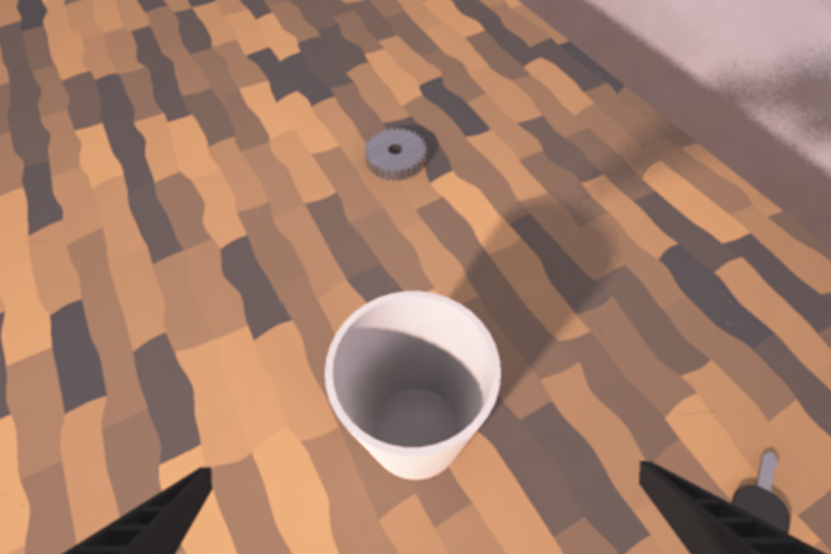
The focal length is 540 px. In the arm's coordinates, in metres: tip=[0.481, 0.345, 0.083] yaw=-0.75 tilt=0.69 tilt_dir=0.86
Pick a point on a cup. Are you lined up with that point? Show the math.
Cup: pixel (413, 380)
Where the gripper would land if lowered vertically: (426, 553)
Gap right in the picture: about -0.004 m
Gap up in the picture: about 0.082 m
Picture right, in the arm's axes = (cos(yaw), sin(yaw)) = (cos(-0.75), sin(-0.75)) = (0.732, -0.682)
Picture up, in the arm's axes = (-sin(yaw), cos(yaw)) = (0.682, 0.732)
Move = gap right * picture right + gap up * picture up = -0.004 * (0.732, -0.682) + 0.082 * (0.682, 0.732) = (0.053, 0.063) m
New position = tip + move = (0.481, 0.345) + (0.053, 0.063) = (0.534, 0.408) m
Distance to move = sqrt(0.053^2 + 0.063^2) = 0.082 m
Lined up (within 0.02 m)? 0.082 >= 0.02, so no
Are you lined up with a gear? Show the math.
Gear: pixel (399, 162)
Where the gripper would land if lowered vertically: (426, 553)
Gap right in the picture: about -0.011 m
Gap up in the picture: about 0.251 m
Picture right, in the arm's axes = (cos(yaw), sin(yaw)) = (cos(-0.75), sin(-0.75)) = (0.732, -0.682)
Picture up, in the arm's axes = (-sin(yaw), cos(yaw)) = (0.682, 0.732)
Move = gap right * picture right + gap up * picture up = -0.011 * (0.732, -0.682) + 0.251 * (0.682, 0.732) = (0.163, 0.191) m
New position = tip + move = (0.481, 0.345) + (0.163, 0.191) = (0.644, 0.536) m
Distance to move = sqrt(0.163^2 + 0.191^2) = 0.251 m
Lined up (within 0.02 m)? 0.251 >= 0.02, so no
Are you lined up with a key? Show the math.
Key: pixel (764, 497)
Where the gripper would land if lowered vertically: (426, 553)
Gap right in the picture: about 0.166 m
Gap up in the picture: about 0.022 m
Picture right, in the arm's axes = (cos(yaw), sin(yaw)) = (cos(-0.75), sin(-0.75)) = (0.732, -0.682)
Picture up, in the arm's axes = (-sin(yaw), cos(yaw)) = (0.682, 0.732)
Move = gap right * picture right + gap up * picture up = 0.166 * (0.732, -0.682) + 0.022 * (0.682, 0.732) = (0.137, -0.097) m
New position = tip + move = (0.481, 0.345) + (0.137, -0.097) = (0.618, 0.248) m
Distance to move = sqrt(0.137^2 + (-0.097)^2) = 0.168 m
Lined up (within 0.02 m)? 0.168 >= 0.02, so no
